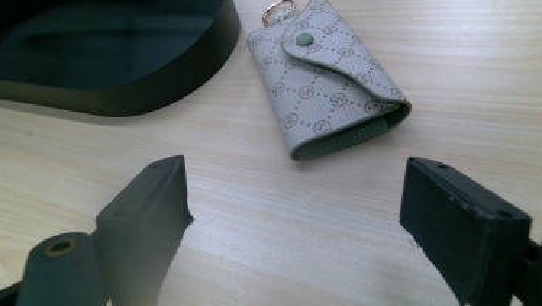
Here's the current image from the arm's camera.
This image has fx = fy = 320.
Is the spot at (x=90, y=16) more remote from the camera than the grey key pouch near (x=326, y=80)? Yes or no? Yes.
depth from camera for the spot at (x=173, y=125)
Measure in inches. Close to 8.2 in.
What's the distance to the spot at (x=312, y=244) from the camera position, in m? The camera is 0.147 m from the spot at (x=312, y=244).
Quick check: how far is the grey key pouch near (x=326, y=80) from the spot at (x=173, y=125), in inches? roughly 4.1 in
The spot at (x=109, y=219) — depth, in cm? Somewhere near 6.4 cm.
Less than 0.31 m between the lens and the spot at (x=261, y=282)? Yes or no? Yes.
